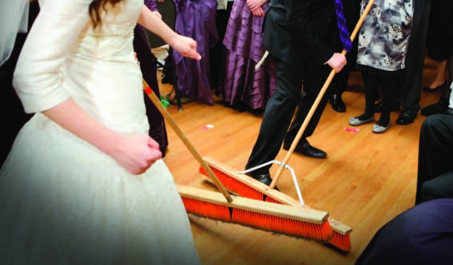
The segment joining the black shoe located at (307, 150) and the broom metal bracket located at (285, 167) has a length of 0.79 m.
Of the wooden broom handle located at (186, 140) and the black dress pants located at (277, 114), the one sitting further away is the black dress pants.
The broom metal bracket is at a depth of 2.74 m.
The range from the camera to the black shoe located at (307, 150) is 3.49 m.
